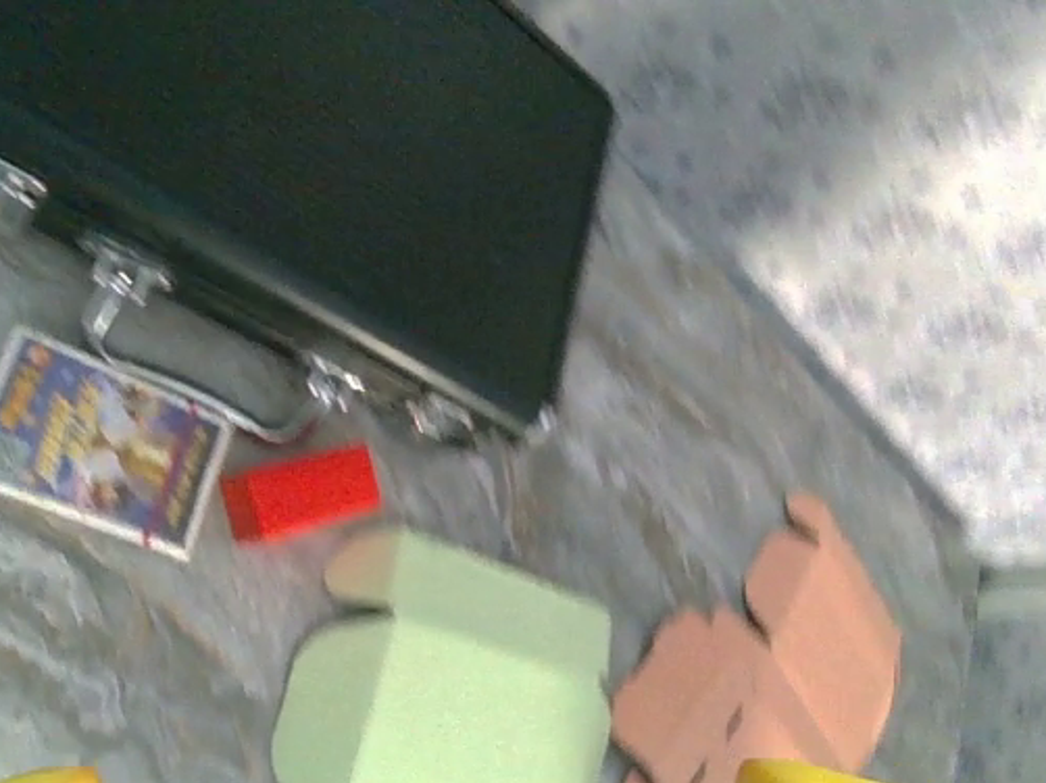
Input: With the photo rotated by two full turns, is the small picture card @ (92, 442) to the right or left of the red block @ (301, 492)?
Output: left
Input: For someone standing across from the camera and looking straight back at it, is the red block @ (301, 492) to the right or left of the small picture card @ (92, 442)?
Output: left
